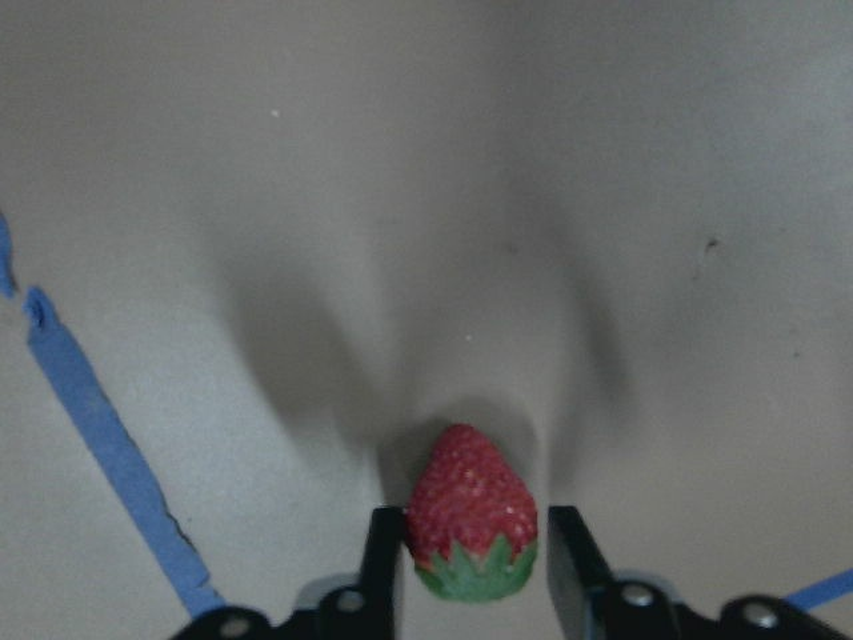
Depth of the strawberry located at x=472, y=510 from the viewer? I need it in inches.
5.3 inches
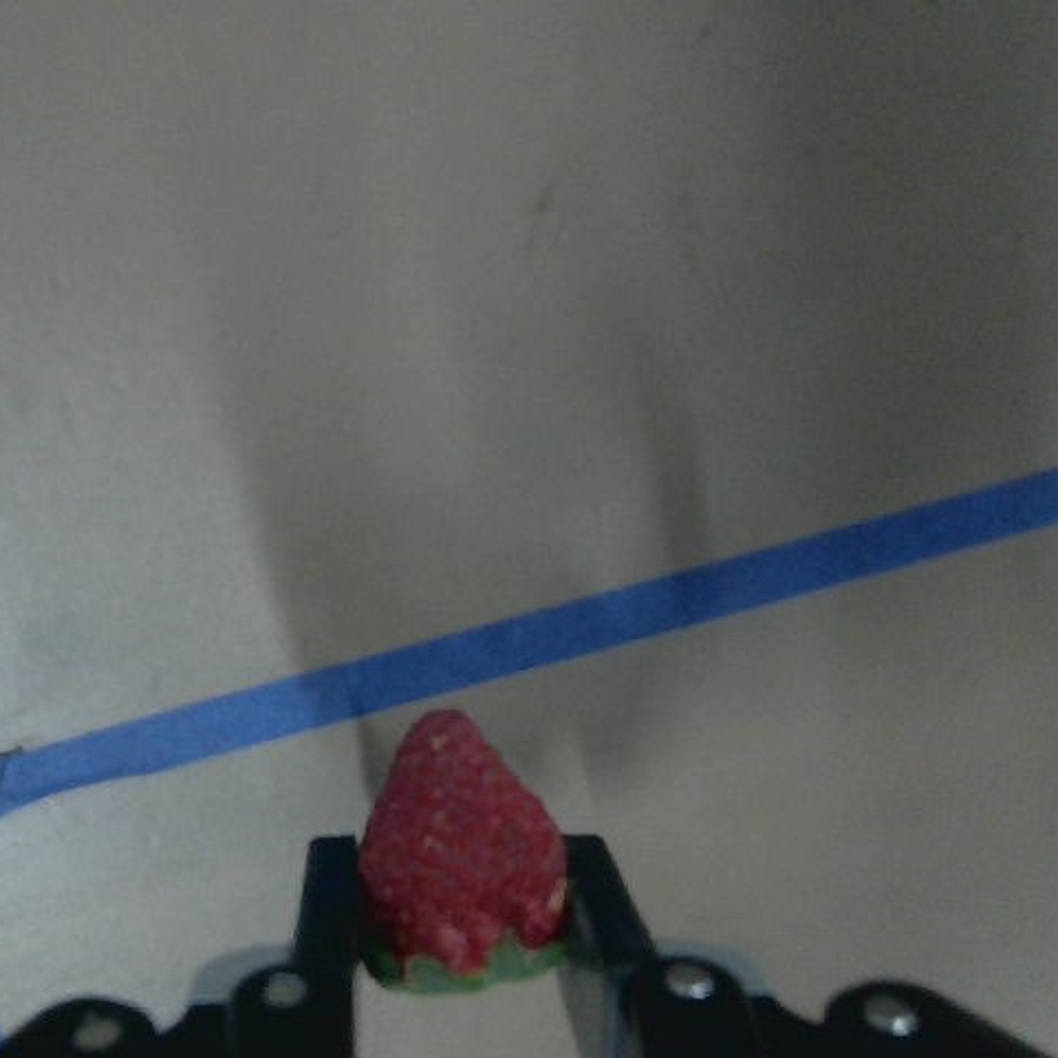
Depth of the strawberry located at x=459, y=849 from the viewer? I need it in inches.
5.2 inches
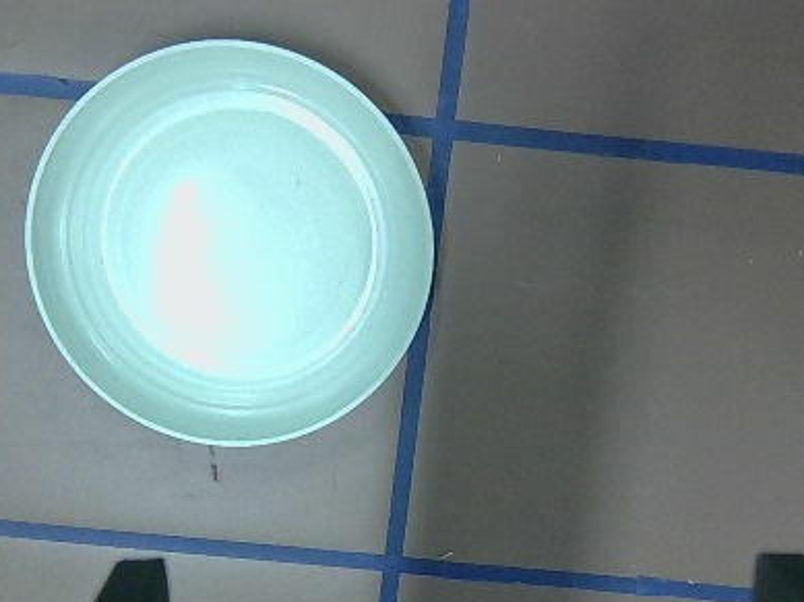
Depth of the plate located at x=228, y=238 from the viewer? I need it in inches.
18.9 inches
